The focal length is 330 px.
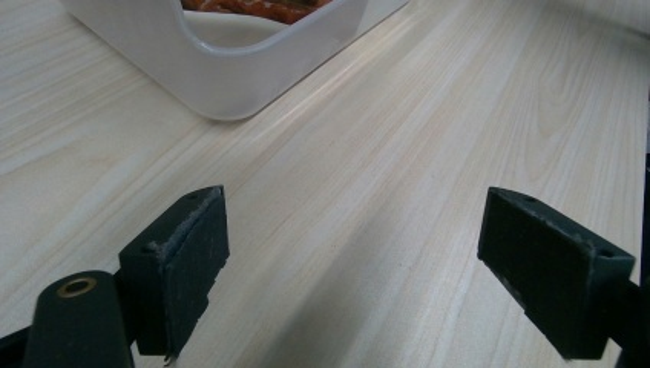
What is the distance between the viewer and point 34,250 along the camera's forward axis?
0.123m

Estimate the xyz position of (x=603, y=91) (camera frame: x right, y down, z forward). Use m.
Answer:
(0.216, -0.072, 0.256)

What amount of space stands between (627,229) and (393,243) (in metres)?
0.146

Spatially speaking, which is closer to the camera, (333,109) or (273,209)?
(273,209)

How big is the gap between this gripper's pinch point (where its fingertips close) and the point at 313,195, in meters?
0.048

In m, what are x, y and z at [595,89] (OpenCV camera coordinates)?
(0.209, -0.073, 0.255)

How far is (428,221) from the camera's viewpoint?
0.540 ft

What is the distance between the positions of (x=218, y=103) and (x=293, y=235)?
0.067 m

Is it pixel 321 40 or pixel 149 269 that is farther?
pixel 321 40

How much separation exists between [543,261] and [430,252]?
91mm

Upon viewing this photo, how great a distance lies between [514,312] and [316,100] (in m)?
0.144

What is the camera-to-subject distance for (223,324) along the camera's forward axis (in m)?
0.124

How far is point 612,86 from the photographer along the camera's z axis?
0.861 feet

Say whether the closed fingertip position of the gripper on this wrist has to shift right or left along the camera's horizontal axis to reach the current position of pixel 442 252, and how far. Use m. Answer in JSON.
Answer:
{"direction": "right", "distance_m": 0.046}

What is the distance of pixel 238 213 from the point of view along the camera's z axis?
0.146 meters

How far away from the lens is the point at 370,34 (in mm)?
230

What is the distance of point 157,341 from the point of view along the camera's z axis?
63 millimetres

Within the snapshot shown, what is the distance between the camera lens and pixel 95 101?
0.521 ft

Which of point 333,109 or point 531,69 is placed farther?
point 531,69

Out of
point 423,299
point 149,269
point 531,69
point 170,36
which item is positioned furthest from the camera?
point 531,69

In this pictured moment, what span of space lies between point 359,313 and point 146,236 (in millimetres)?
96

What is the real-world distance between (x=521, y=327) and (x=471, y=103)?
135 millimetres

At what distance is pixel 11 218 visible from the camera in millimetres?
126

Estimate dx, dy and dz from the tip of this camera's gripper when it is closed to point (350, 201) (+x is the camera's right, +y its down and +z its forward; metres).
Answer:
(0.003, 0.001, 0.048)

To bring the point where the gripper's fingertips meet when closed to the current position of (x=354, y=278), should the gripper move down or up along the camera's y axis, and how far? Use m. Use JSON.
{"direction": "down", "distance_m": 0.033}

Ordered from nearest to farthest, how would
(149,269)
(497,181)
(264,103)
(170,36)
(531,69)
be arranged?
(149,269), (170,36), (264,103), (497,181), (531,69)

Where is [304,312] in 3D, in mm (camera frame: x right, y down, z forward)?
(-8, 51, 132)
